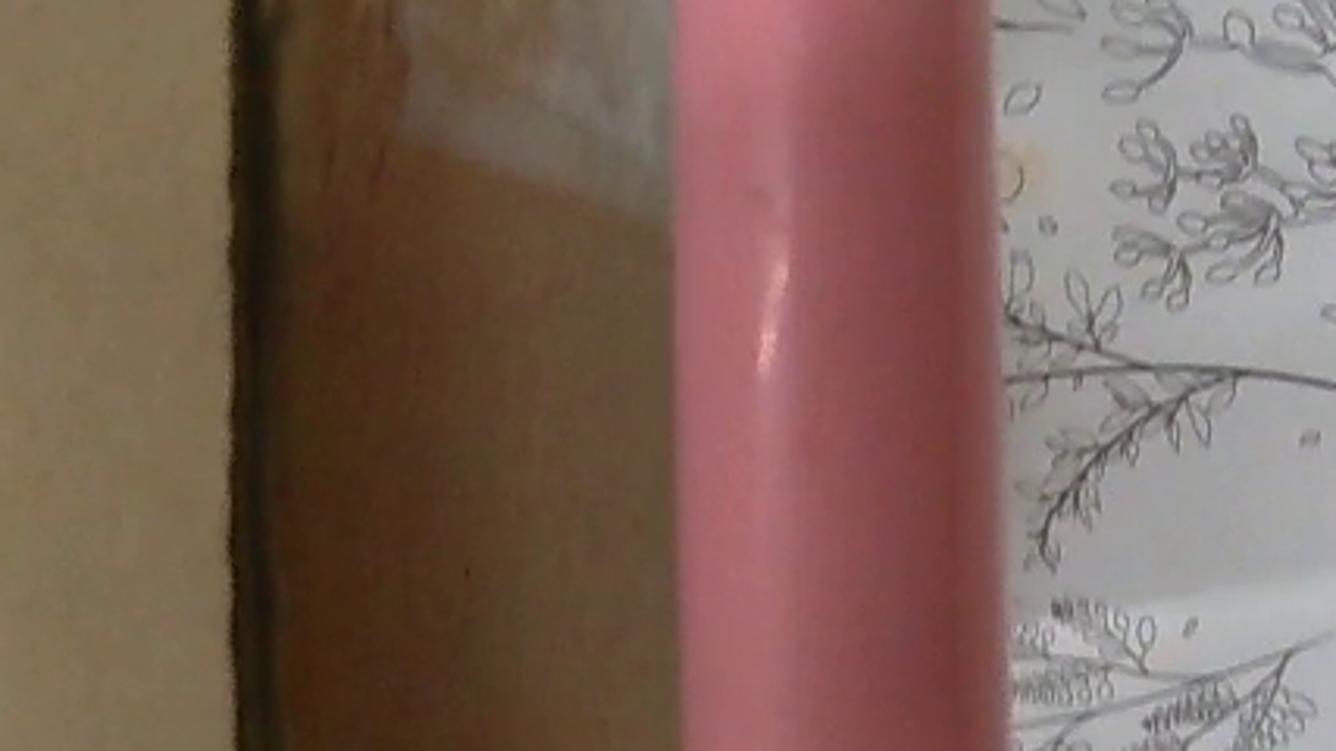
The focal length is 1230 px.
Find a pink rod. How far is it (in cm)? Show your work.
Pixel: (840, 411)
Opposite edges: (679, 468), (995, 463)
Size in the image = √((995 - 679)² + (468 - 463)²) = 316 px
Real size ≈ 1.2 cm
Distance = focal length · real size / size in the image = 1230 · 1.2 / 316 = 4.7 cm
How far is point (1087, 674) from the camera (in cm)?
19.6
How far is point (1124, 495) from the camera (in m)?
0.195
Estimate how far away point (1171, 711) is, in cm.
19.2
